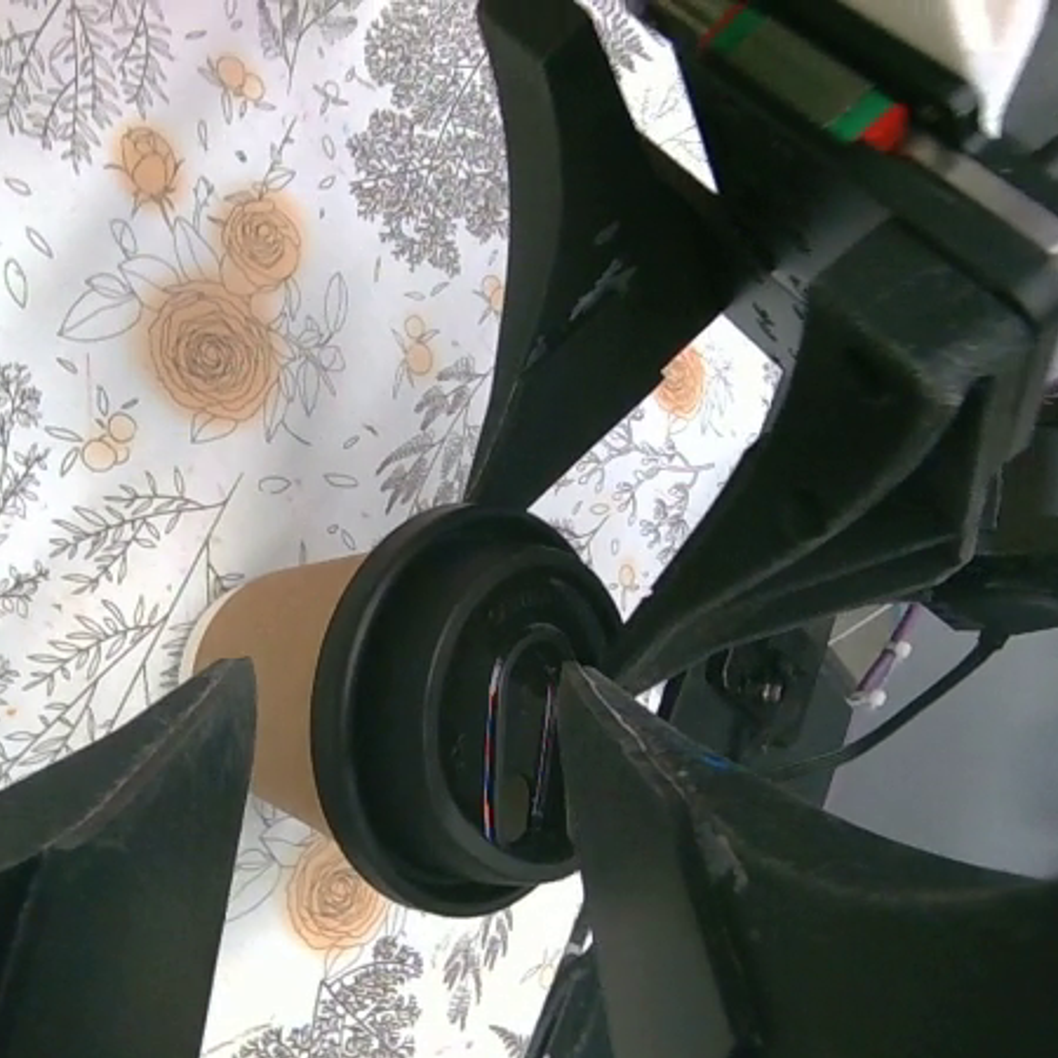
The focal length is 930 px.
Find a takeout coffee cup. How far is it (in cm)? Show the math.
Location: (410, 659)
Edges: (360, 557), (526, 889)
Size in pixels = sqrt((526 - 360)^2 + (889 - 557)^2) = 371 px
Physical size ≈ 7.5 cm
Distance from the camera = focal length * physical size / size in pixels = 930 * 7.5 / 371 = 18.8 cm
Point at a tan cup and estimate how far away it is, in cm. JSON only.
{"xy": [273, 617], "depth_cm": 22.4}
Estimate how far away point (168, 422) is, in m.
0.27
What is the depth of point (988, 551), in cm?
35.2
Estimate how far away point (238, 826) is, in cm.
13.9
